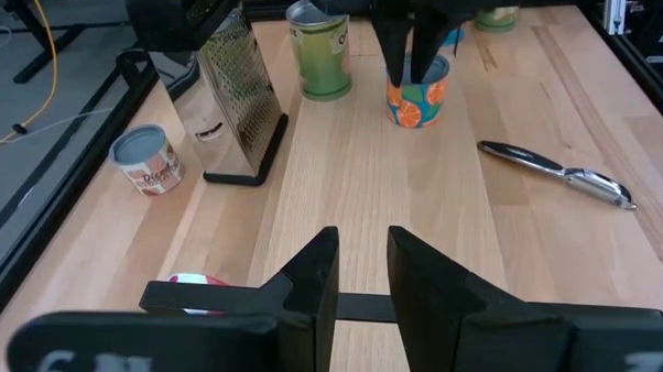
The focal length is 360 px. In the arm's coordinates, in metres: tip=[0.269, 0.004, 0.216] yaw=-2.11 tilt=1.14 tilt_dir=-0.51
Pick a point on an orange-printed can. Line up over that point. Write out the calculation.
Orange-printed can: pixel (417, 97)
Going straight down, the gripper lands: below the image
Gap right in the image ≈ 0.075 m
Gap up in the image ≈ 0.258 m
Image right, in the arm's axes = (cos(yaw), sin(yaw)) = (cos(-2.11), sin(-2.11)) = (-0.513, -0.858)
Image up, in the arm's axes = (-sin(yaw), cos(yaw)) = (0.858, -0.513)
Move = gap right × image right + gap up × image up = 0.075 × (-0.513, -0.858) + 0.258 × (0.858, -0.513) = (0.183, -0.197) m
New position = tip + move = (0.269, 0.004) + (0.183, -0.197) = (0.452, -0.193) m
Distance to move = √(0.183² + (-0.197)²) = 0.269 m
Lined up already (within 0.02 m)? 0.269 ≥ 0.02, so no
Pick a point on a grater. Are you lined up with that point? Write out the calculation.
Grater: pixel (235, 97)
Going straight down, the gripper lands: below the image
Gap right in the image ≈ -0.114 m
Gap up in the image ≈ 0.255 m
Image right, in the arm's axes = (cos(yaw), sin(yaw)) = (cos(-2.11), sin(-2.11)) = (-0.513, -0.858)
Image up, in the arm's axes = (-sin(yaw), cos(yaw)) = (0.858, -0.513)
Move = gap right × image right + gap up × image up = -0.114 × (-0.513, -0.858) + 0.255 × (0.858, -0.513) = (0.277, -0.033) m
New position = tip + move = (0.269, 0.004) + (0.277, -0.033) = (0.546, -0.029) m
Distance to move = √(0.277² + (-0.033)²) = 0.279 m
Lined up (within 0.02 m)? 0.279 ≥ 0.02, so no
